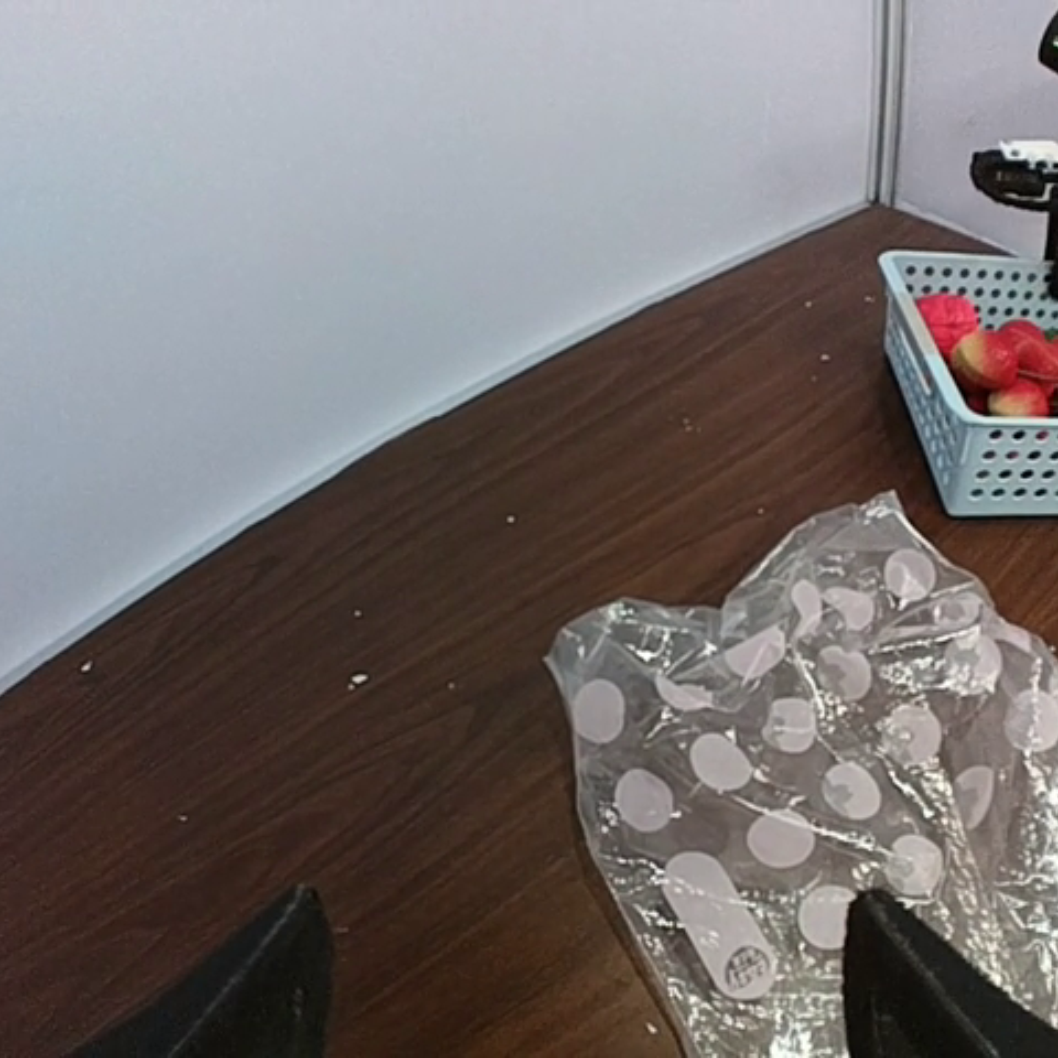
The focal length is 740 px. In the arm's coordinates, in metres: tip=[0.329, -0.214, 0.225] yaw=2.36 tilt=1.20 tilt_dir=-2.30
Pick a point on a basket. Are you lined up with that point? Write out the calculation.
Basket: at (997, 468)
Going straight down, the gripper lands: below the picture
Offset right in the picture ≈ 0.217 m
Offset up in the picture ≈ 0.273 m
Picture right, in the arm's axes = (cos(yaw), sin(yaw)) = (cos(2.36), sin(2.36)) = (-0.710, 0.704)
Picture up, in the arm's axes = (-sin(yaw), cos(yaw)) = (-0.704, -0.710)
Move = offset right × picture right + offset up × picture up = 0.217 × (-0.710, 0.704) + 0.273 × (-0.704, -0.710) = (-0.346, -0.041) m
Target = tip + move = (0.329, -0.214) + (-0.346, -0.041) = (-0.017, -0.255) m
Length of the move = √((-0.346)² + (-0.041)²) = 0.348 m
Lined up (within 0.02 m)? 0.348 ≥ 0.02, so no
